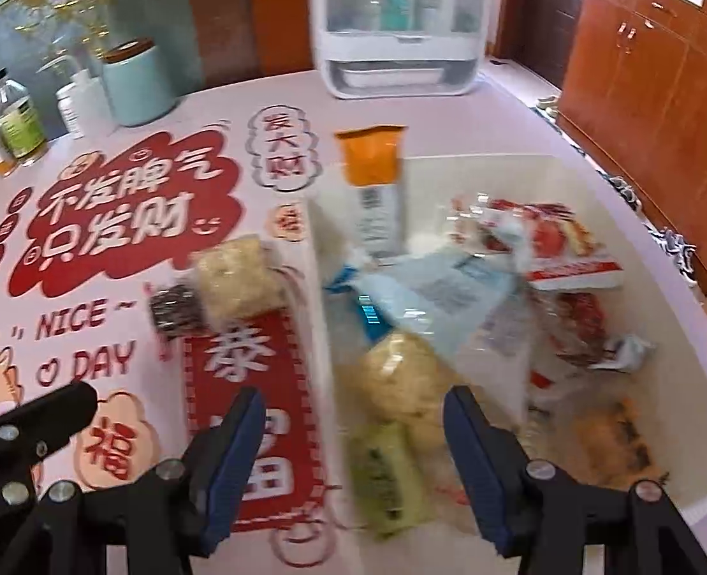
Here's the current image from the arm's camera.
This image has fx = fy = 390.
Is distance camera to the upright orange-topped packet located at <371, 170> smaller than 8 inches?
No.
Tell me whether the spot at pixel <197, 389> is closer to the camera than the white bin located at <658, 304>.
No.
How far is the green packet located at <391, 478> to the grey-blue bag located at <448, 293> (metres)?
About 0.122 metres apart.
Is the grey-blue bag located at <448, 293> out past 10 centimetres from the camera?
Yes.
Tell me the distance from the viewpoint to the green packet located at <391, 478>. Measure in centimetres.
The depth is 20.1 centimetres.
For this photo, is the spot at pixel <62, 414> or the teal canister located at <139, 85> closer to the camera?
The spot at pixel <62, 414>, I think.
